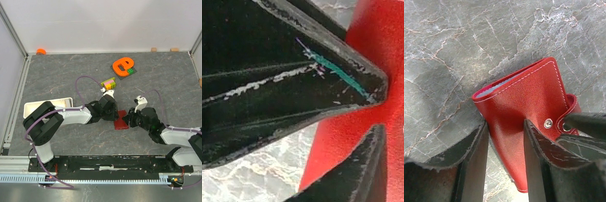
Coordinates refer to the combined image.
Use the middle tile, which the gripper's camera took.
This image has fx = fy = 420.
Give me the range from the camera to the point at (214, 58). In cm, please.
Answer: 13.7 cm from the camera.
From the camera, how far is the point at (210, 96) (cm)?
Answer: Roughly 13.6 cm from the viewpoint.
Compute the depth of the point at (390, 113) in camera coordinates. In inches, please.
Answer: Roughly 6.6 in from the viewpoint.
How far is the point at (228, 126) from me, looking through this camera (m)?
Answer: Approximately 0.149 m.
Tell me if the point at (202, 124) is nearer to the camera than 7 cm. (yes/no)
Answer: No.
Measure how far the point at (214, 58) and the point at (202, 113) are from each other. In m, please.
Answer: My estimate is 0.018 m.
